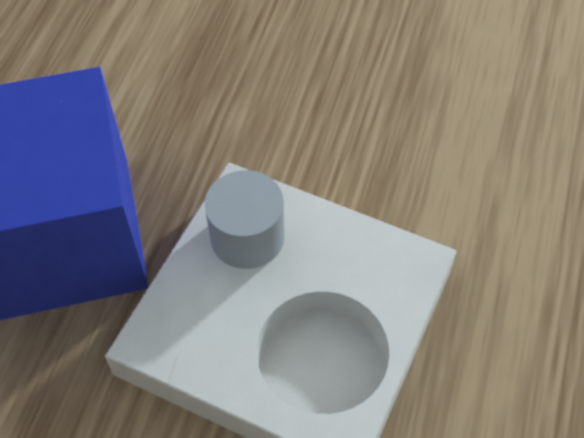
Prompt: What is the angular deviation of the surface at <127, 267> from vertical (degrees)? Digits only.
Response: 0

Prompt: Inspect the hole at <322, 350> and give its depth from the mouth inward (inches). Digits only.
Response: 0.6

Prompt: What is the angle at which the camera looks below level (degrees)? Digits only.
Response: 57

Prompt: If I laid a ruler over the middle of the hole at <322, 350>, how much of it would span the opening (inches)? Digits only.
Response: 1.7

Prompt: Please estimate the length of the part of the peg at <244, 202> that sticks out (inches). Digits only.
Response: 0.9

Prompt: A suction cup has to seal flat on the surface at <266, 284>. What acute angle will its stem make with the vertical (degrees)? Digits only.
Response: 0

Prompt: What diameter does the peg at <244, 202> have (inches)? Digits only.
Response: 1.0

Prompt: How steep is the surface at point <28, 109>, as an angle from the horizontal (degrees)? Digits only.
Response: 0

